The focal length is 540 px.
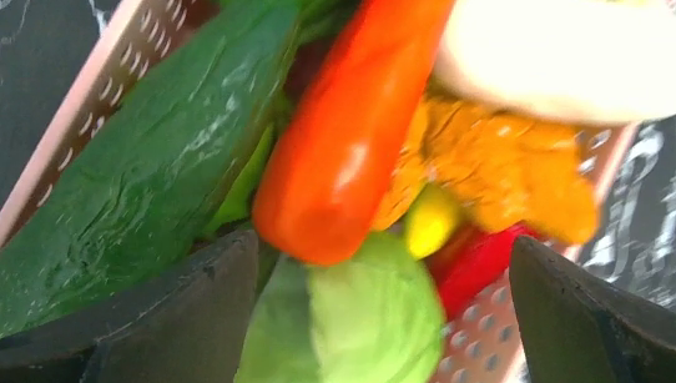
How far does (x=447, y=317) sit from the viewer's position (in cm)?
28.1

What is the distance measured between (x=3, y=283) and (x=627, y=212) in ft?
1.095

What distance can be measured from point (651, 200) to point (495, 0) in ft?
0.688

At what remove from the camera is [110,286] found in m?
0.159

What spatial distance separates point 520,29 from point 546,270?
0.130m

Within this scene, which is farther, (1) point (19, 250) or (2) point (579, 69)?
(2) point (579, 69)

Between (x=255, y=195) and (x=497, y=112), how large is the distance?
0.382 feet

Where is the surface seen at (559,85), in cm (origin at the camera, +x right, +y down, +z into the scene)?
(8.9, -4.3, 20.9)

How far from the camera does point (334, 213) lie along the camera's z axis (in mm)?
186

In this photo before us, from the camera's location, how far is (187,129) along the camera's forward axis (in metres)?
0.164

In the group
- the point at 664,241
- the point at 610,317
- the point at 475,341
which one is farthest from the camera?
the point at 664,241

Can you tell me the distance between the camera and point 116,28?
0.598 feet

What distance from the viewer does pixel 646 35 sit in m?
0.197

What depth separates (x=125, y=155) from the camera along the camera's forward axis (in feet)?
0.529

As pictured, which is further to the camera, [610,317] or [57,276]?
[57,276]

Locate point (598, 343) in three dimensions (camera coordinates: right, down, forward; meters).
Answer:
(0.043, 0.025, 0.085)

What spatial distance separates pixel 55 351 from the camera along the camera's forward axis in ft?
0.241
